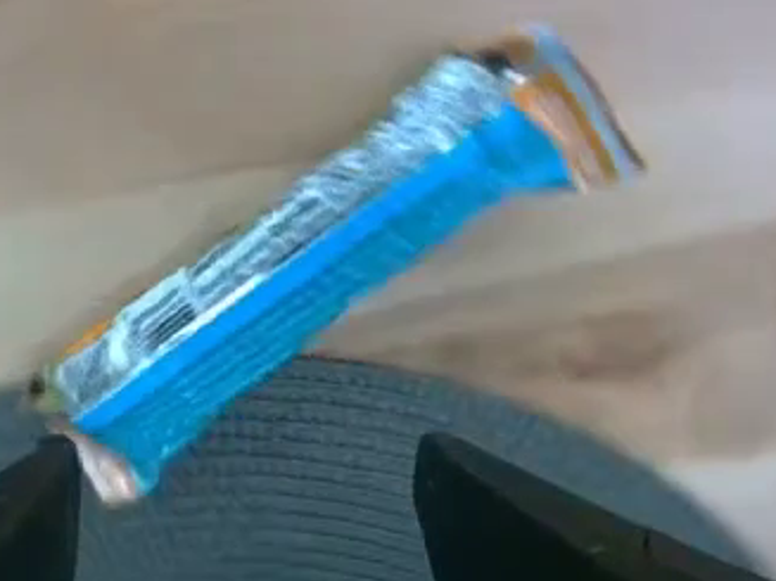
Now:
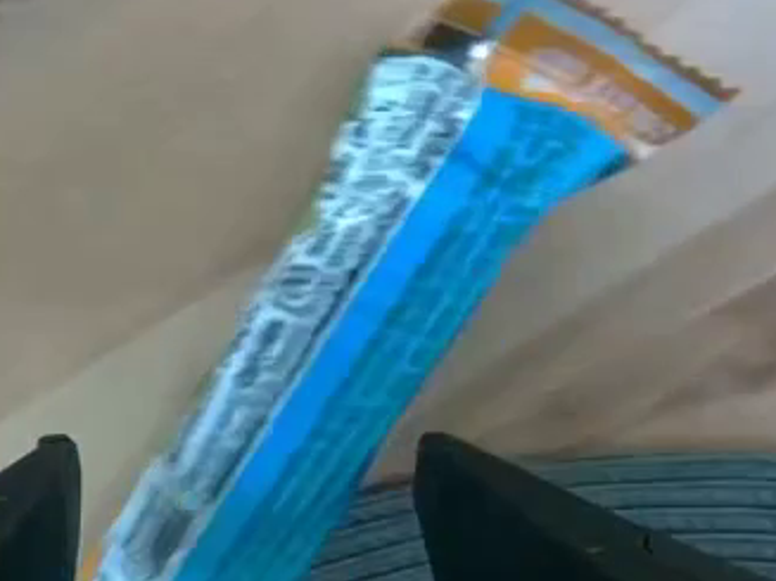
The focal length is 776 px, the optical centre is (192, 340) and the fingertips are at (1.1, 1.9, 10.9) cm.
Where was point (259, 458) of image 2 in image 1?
[264, 287]
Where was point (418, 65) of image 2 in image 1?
[474, 69]
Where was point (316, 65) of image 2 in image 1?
[402, 43]
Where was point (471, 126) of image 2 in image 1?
[494, 121]
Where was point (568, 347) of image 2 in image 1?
[479, 303]
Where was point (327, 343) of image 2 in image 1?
[343, 225]
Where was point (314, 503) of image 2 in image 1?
[287, 332]
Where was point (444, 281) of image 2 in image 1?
[439, 211]
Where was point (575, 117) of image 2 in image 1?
[554, 143]
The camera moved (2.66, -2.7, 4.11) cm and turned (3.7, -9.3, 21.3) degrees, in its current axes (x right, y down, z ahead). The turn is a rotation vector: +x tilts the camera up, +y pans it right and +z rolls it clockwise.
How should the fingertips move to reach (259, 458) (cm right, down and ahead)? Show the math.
Same point in image 1: (264, 287)
Lens distortion: small
Without the rotation = (264, 287) rotated by (-3.7, 9.3, -21.3) degrees = (375, 289)
Disparity in y = 289 − 458 = -169 px
Pixels from centre = 289 − 340 = -51 px
Depth = (focal length × move down − pixels from centre × move ahead) ÷ disparity = (776 × (-2.7) − (-51) × 4.11) ÷ (-169) = (-2095.2 − (-209.61)) ÷ (-169) = -1885.59 ÷ (-169) = 11.2 cm
Right of the camera = (x − centre x) × depth ÷ focal length = (259 − 192) × 11.2 ÷ 776 = 1.0 cm
Down from the camera = (y − centre y) × depth ÷ focal length = (458 − 340) × 11.2 ÷ 776 = 1.7 cm
From the fingertips = (right, down, depth) − fingertips = (1.0, 1.7, 11.2) − (1.1, 1.9, 10.9) = (-0.1, -0.2, 0.3) cm
Is that point where the fingertips would close? yes
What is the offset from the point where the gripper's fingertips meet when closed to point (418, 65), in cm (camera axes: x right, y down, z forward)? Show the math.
Same point in image 1: (474, 69)
Lens distortion: small
Without the rotation = (474, 69) rotated by (-3.7, 9.3, -21.3) degrees = (497, -2)
Disparity in x = 497 − 418 = 79 px
Pixels from centre = 497 − 192 = 305 px
Depth = (focal length × move right − pixels from centre × move ahead) ÷ disparity = (776 × 2.66 − 305 × 4.11) ÷ 79 = (2064.16 − 1253.55) ÷ 79 = 810.61 ÷ 79 = 10.3 cm
Right of the camera = (x − centre x) × depth ÷ focal length = (418 − 192) × 10.3 ÷ 776 = 3.0 cm
Down from the camera = (y − centre y) × depth ÷ focal length = (65 − 340) × 10.3 ÷ 776 = -3.7 cm
From the fingertips = (right, down, depth) − fingertips = (3.0, -3.7, 10.3) − (1.1, 1.9, 10.9) = (1.9, -5.6, -0.6) cm
Is that point where the fingertips would close? no
